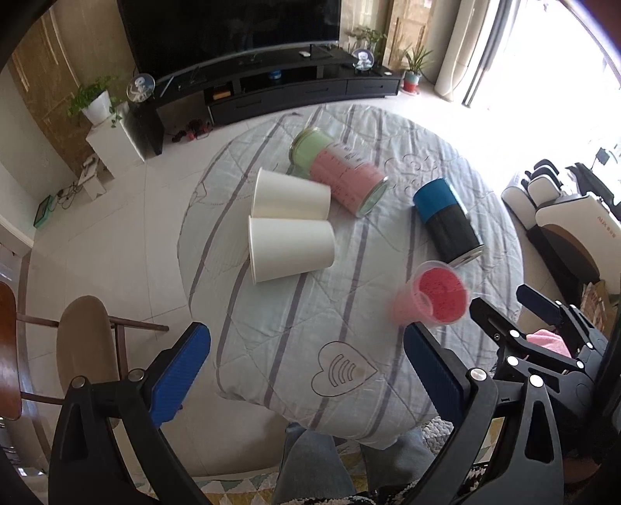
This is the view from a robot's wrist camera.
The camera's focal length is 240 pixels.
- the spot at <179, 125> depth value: 1525 mm
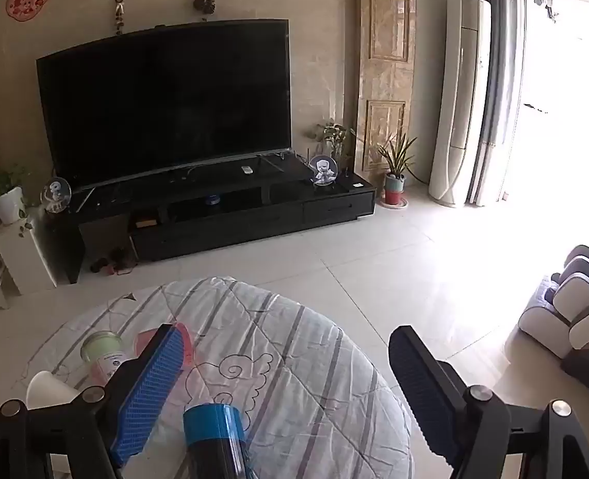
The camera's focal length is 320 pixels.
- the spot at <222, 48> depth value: 1474 mm
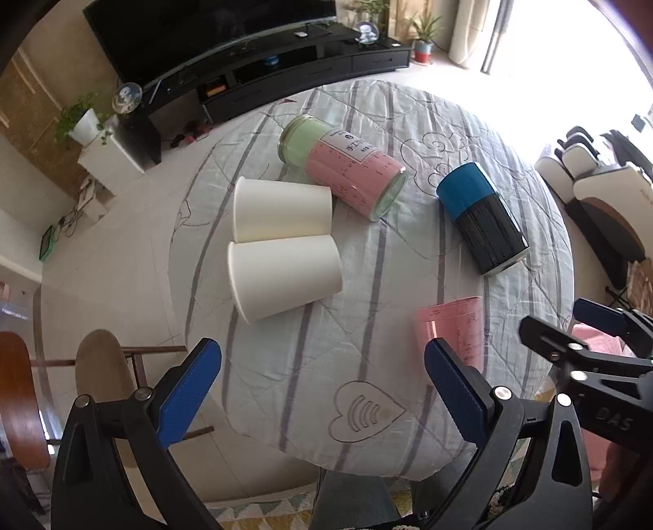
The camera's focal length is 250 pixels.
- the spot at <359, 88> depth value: 348 mm
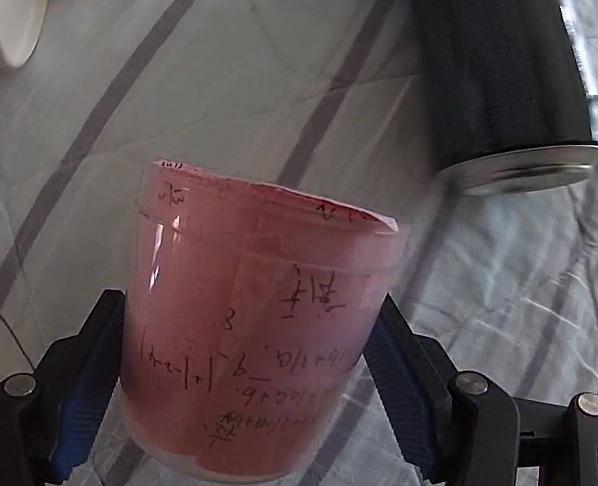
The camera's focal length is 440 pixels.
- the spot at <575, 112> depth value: 109 mm
